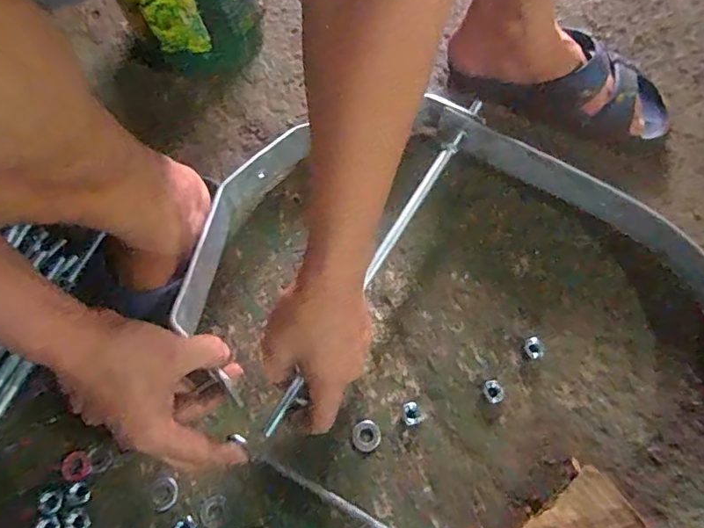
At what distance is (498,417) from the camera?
49.4 centimetres

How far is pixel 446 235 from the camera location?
56.9 centimetres

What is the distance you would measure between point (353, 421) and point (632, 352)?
28.6 cm

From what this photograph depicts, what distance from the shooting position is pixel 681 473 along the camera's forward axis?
0.472 metres

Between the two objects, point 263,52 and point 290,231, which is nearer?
point 290,231

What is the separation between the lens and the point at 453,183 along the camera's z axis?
0.590 m

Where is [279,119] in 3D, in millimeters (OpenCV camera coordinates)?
(-86, -176, 632)

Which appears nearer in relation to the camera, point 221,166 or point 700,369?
point 700,369

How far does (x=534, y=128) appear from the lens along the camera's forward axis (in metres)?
0.611

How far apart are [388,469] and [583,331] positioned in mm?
237

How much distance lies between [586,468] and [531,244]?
0.739 ft

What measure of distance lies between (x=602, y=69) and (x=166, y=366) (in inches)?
21.31

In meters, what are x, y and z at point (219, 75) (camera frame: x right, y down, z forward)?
(-0.161, -0.235, 0.647)

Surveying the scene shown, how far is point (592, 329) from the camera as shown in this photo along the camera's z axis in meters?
0.527

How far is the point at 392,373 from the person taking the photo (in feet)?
1.680

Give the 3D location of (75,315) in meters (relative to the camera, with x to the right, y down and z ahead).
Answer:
(-0.187, 0.034, 0.373)

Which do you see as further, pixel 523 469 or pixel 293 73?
pixel 293 73

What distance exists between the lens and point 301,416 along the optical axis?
47.6 centimetres

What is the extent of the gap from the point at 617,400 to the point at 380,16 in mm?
421

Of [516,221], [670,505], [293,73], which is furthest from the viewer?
[293,73]

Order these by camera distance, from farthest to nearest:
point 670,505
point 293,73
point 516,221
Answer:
point 293,73, point 516,221, point 670,505

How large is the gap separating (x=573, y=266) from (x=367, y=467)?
0.964 ft

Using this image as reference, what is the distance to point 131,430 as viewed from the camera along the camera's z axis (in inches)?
15.06
